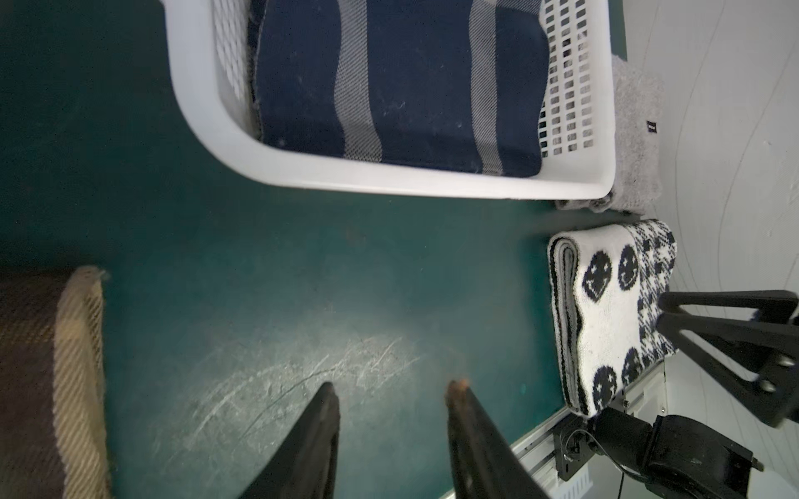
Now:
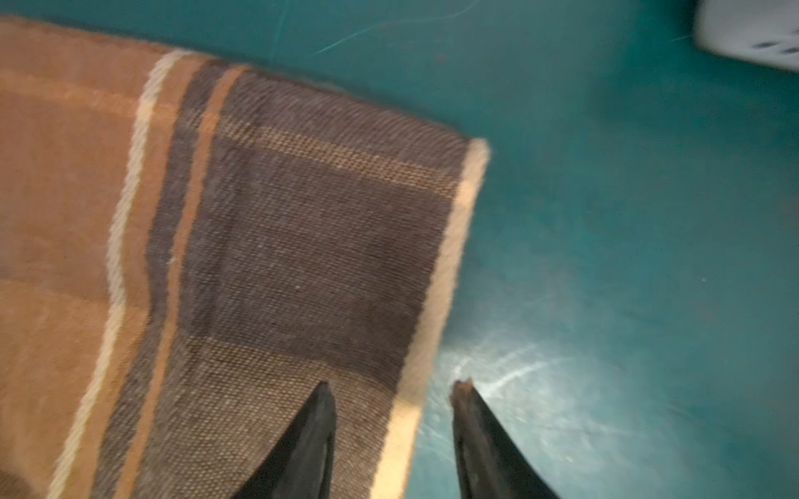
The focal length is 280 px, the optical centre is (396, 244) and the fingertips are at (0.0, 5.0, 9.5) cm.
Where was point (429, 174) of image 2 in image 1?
[14, 330]
